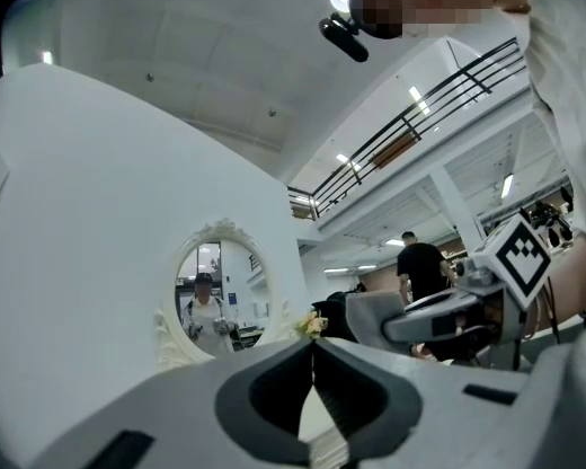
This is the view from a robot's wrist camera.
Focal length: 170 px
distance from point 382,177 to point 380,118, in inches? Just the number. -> 82.6
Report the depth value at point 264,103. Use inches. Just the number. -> 154.1
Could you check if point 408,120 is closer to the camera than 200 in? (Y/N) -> Y
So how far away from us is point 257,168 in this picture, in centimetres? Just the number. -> 129.9
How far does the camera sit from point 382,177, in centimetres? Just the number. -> 253.8
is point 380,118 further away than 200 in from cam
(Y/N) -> N
